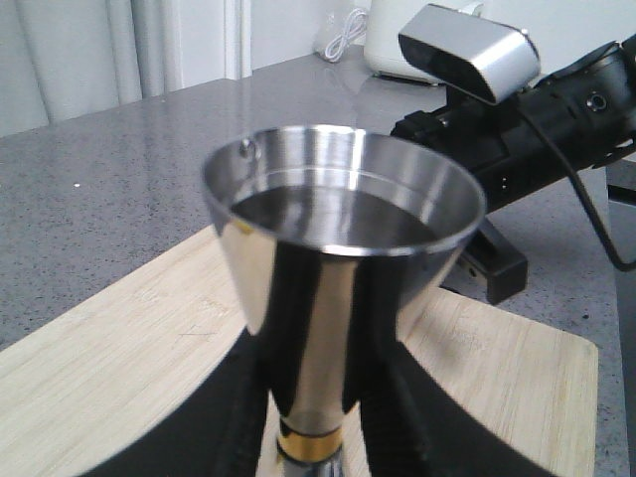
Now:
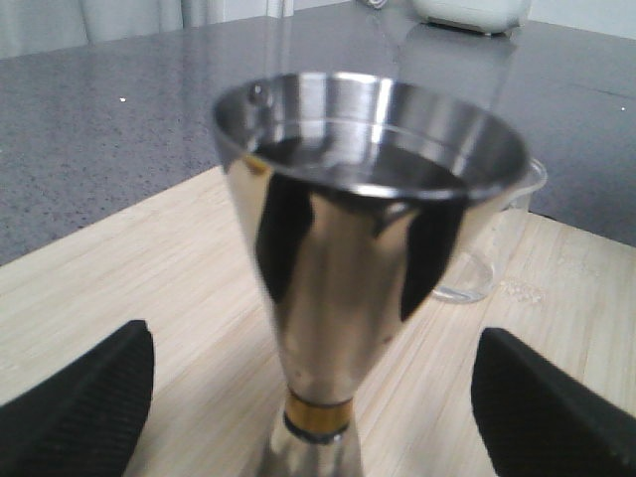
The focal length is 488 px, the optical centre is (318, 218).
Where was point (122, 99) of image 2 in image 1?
[77, 185]
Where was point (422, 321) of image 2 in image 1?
hidden
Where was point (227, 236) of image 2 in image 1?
[155, 333]
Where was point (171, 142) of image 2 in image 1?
[119, 229]
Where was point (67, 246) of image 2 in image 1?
[9, 357]
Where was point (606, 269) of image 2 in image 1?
[493, 342]
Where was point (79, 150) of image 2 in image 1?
[32, 245]
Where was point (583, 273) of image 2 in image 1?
[472, 347]
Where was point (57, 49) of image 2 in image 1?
[18, 131]
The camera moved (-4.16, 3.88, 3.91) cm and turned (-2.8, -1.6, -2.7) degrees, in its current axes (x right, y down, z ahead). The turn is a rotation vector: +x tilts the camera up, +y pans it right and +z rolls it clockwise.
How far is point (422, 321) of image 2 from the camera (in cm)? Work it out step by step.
Same point in image 1: hidden, so can't triangulate
Depth ≈ 21.2 cm
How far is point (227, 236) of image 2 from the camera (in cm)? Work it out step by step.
Same point in image 1: (155, 333)
Lens distortion: small
Corrected for the turn = (155, 333) rotated by (2.8, 1.6, 2.7) degrees = (167, 300)
Disparity in y = 300 - 236 = 64 px
Pixels from centre = 300 - 218 = 82 px
Depth = (focal length * move down - pixels from centre * move ahead) / disparity = (488 * 3.88 - 82 * 3.91) / 64 = (1893.44 - 320.62) / 64 = 1572.82 / 64 = 24.6 cm
